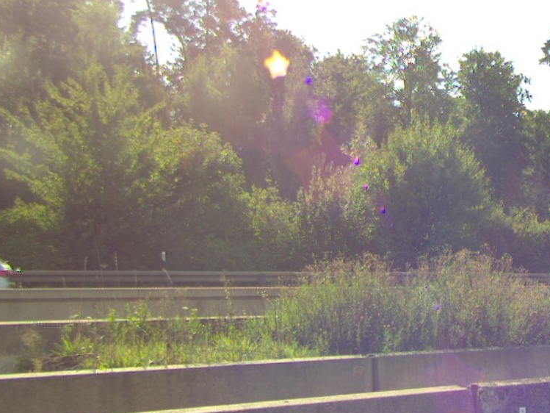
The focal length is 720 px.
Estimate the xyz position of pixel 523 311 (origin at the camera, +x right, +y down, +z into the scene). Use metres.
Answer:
(1.93, 0.78, 5.37)

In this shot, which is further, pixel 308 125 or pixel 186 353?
pixel 308 125

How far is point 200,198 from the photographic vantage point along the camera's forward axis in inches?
1173

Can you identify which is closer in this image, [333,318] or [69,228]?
[333,318]

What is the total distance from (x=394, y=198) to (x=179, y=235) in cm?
902

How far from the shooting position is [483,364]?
5046mm

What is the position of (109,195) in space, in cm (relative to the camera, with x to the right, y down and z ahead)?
(-523, -32, 2502)

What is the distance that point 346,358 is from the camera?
15.4 feet

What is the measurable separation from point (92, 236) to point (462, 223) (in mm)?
15067

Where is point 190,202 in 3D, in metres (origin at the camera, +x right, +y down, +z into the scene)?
(-2.85, -0.11, 26.66)

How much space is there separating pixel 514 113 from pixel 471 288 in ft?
241

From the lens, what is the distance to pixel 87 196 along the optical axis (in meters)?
25.4

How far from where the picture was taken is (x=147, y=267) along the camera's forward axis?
73.9 ft

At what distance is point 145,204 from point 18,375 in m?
22.0

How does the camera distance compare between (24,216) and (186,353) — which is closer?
(186,353)

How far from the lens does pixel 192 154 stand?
2969cm

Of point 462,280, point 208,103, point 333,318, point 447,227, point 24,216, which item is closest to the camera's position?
point 333,318

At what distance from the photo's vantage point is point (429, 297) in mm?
5966

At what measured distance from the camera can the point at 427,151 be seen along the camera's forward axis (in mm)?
30946

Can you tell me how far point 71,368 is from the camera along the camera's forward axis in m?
4.41

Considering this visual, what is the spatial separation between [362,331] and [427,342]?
1.68 ft

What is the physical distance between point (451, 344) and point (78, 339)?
269 cm

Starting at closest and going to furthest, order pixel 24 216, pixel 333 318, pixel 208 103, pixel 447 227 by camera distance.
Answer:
pixel 333 318
pixel 24 216
pixel 447 227
pixel 208 103
